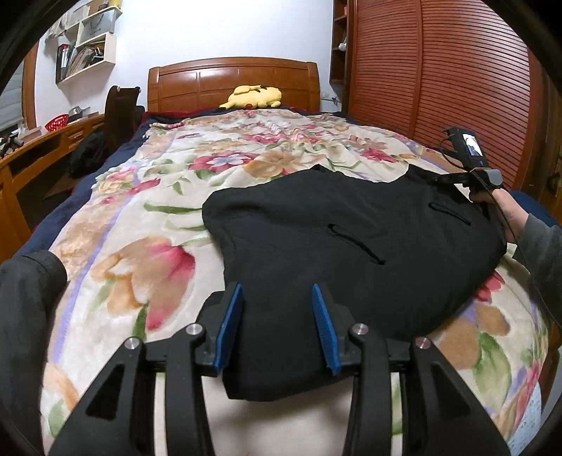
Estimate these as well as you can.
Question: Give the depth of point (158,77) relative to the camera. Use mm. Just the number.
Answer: 1196

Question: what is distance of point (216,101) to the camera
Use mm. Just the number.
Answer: 1423

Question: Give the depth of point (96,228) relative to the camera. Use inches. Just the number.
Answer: 11.3

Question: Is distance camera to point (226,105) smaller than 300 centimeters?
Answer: Yes

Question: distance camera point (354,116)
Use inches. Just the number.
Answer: 56.9

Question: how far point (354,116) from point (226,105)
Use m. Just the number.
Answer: 0.979

